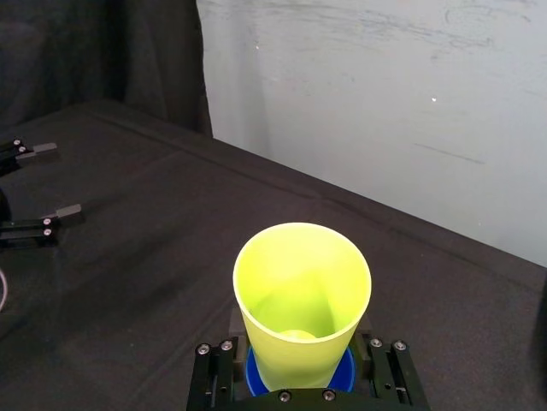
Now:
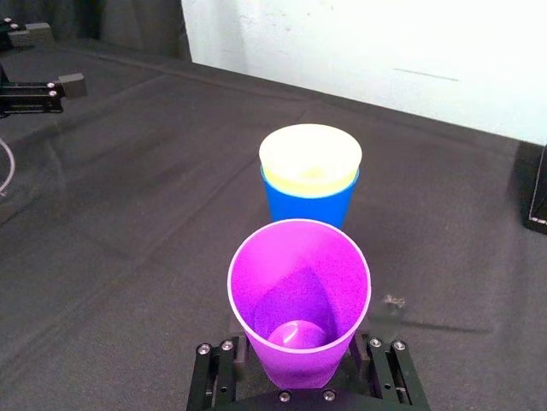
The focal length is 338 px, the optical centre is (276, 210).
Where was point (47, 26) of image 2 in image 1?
[54, 145]
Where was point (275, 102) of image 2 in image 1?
[287, 197]
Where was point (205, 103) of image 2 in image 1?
[215, 193]
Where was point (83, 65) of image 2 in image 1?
[102, 134]
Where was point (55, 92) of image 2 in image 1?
[50, 230]
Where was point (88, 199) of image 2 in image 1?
[81, 319]
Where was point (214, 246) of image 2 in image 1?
hidden
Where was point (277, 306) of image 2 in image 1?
moved
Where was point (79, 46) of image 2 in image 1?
[102, 109]
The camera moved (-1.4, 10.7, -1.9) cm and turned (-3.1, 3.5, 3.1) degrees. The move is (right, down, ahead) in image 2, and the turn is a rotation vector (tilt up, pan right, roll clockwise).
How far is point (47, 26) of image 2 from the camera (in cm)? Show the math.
Match in image 1: (54, 145)
Lens distortion: small
With the camera's turn undone = (54, 145) rotated by (3.1, -3.5, -3.1) degrees = (16, 136)
Parallax in y = 136 - 26 = 110 px
Pixels from centre = 136 - 210 = -74 px
Depth = (focal length * move down - pixels from centre * move ahead) / parallax = (338 * 10.7 - (-74) * (-1.9)) / 110 = (3616.6 - 140.6) / 110 = 3476 / 110 = 31.6 cm
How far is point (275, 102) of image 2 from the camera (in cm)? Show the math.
Match in image 1: (287, 197)
Lens distortion: small
With the camera's turn undone = (287, 197) rotated by (3.1, -3.5, -3.1) degrees = (265, 179)
Parallax in y = 179 - 102 = 77 px
Pixels from centre = 179 - 210 = -31 px
Depth = (focal length * move down - pixels from centre * move ahead) / parallax = (338 * 10.7 - (-31) * (-1.9)) / 77 = (3616.6 - 58.9) / 77 = 3557.7 / 77 = 46.2 cm
